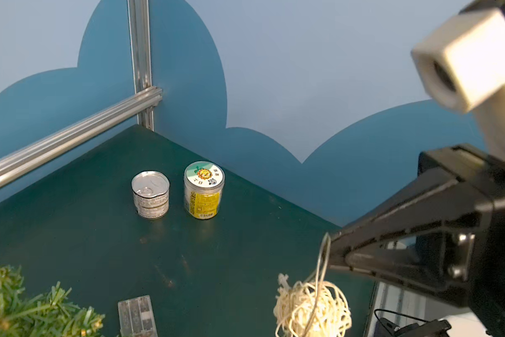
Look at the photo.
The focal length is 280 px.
In this image, the depth of the silver can @ (150, 183) is roughly 55.8 cm.
The silver can @ (150, 183) has a width of 6.8 cm.
